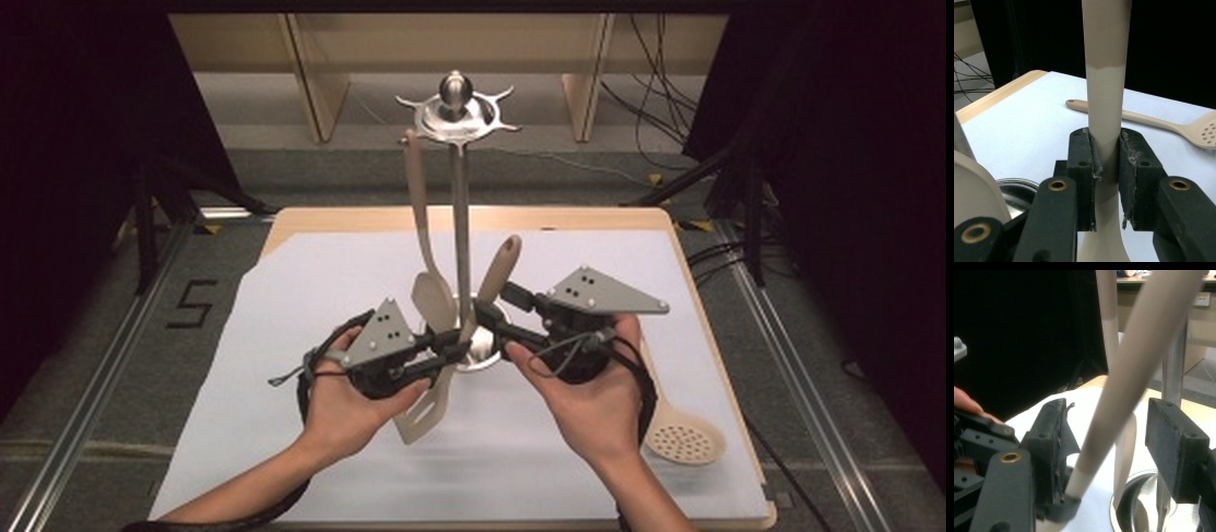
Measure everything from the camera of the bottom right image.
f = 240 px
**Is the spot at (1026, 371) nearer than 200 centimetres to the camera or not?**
Yes

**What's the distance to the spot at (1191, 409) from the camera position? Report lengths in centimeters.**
54.8

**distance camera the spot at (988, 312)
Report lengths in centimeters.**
84.3

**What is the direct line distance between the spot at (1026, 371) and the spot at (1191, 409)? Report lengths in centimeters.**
71.1

